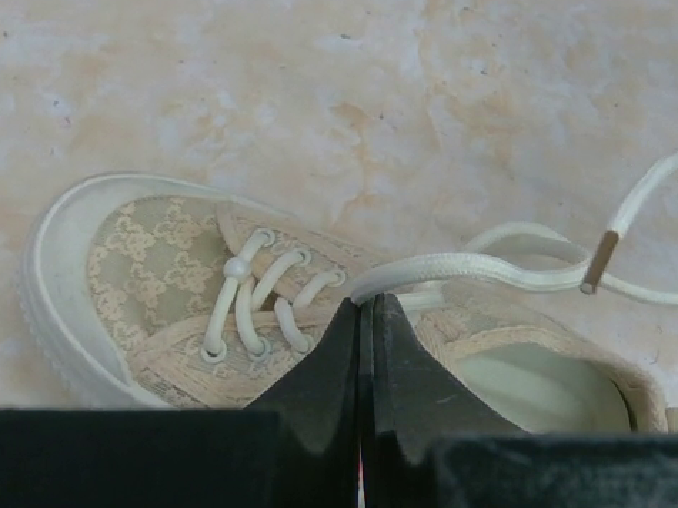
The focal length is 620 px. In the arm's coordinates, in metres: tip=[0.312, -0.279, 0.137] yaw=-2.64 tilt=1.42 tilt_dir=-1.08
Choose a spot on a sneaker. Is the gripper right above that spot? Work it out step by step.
Sneaker: at (186, 287)
Going straight down, the gripper lands at: (371, 309)
Error right in the picture ≈ -0.062 m
Error up in the picture ≈ 0.042 m
Picture right, in the arm's axes = (cos(yaw), sin(yaw)) = (cos(-2.64), sin(-2.64)) = (-0.877, -0.481)
Picture up, in the arm's axes = (-sin(yaw), cos(yaw)) = (0.481, -0.877)
Move = error right × picture right + error up × picture up = -0.062 × (-0.877, -0.481) + 0.042 × (0.481, -0.877) = (0.075, -0.007) m
Target = tip + move = (0.312, -0.279) + (0.075, -0.007) = (0.387, -0.286) m
Length of the move = √(0.075² + (-0.007)²) = 0.075 m
Lined up (within 0.02 m)? 0.075 ≥ 0.02, so no
